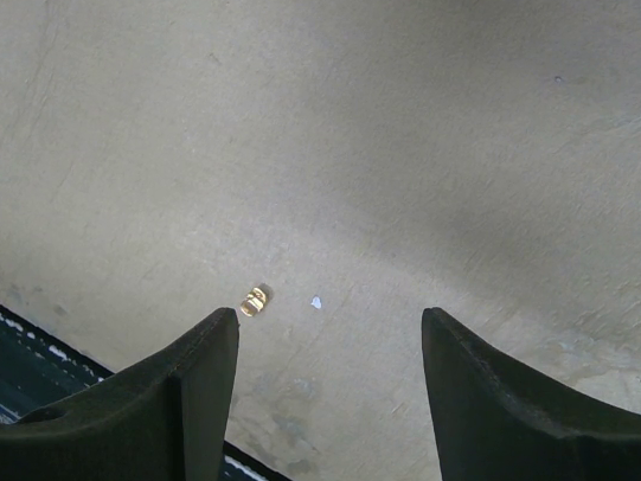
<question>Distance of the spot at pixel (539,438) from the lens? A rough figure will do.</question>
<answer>6 centimetres</answer>
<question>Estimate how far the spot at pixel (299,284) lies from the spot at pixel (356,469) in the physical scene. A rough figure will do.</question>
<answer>10 centimetres</answer>
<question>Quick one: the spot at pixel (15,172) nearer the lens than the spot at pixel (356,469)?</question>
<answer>nope</answer>
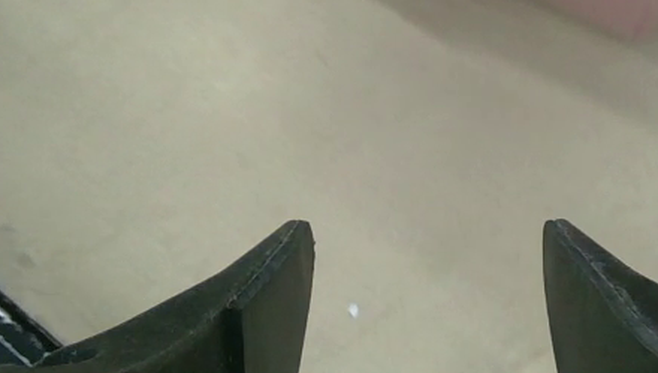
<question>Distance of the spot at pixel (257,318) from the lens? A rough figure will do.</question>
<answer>10 centimetres</answer>
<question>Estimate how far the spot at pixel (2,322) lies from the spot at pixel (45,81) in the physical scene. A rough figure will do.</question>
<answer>12 centimetres</answer>
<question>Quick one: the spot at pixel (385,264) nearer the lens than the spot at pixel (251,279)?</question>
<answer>nope</answer>
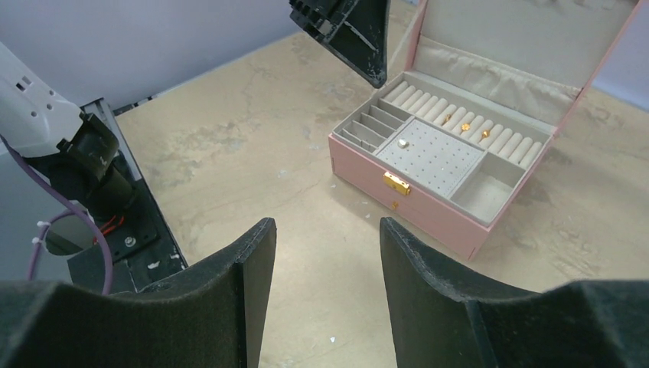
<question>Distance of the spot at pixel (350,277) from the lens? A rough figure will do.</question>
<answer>41 centimetres</answer>
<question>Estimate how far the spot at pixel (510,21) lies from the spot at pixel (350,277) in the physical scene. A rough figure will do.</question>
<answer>36 centimetres</answer>
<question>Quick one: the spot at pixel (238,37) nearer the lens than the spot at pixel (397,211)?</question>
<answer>nope</answer>
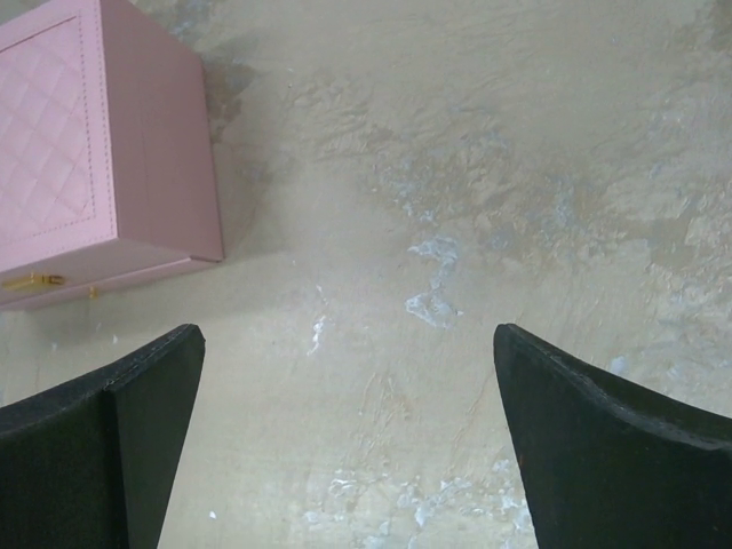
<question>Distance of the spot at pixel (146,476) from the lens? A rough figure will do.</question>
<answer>11 centimetres</answer>
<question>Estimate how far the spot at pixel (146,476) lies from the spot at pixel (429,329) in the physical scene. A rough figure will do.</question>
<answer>24 centimetres</answer>
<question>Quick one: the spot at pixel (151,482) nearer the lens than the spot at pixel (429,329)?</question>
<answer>yep</answer>
